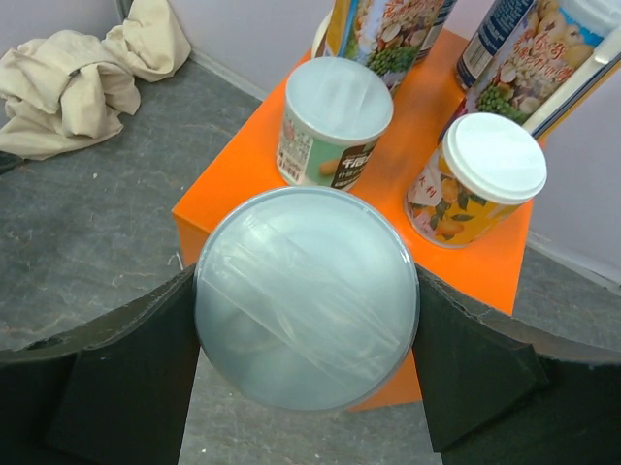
Is the point at (441, 186) less than 0.1 m from the camera?
nope

Identify whichever of the point at (555, 228) and the point at (257, 170) lies farther from the camera.
the point at (555, 228)

Give an estimate of the distance between the point at (335, 304) and the point at (555, 228).
0.746 m

How far away does the point at (39, 260) sit from the point where this was shot?
0.556 m

How far into the scene is the point at (471, 305), counting from the camera?
0.102 m

